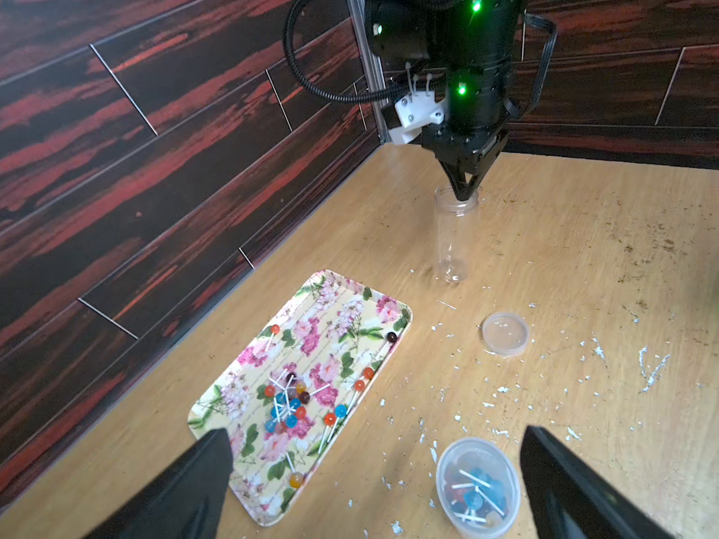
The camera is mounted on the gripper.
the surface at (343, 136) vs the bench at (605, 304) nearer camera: bench at (605, 304)
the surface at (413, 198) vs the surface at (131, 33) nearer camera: surface at (131, 33)
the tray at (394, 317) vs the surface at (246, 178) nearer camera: tray at (394, 317)
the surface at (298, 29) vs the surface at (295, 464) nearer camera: surface at (295, 464)
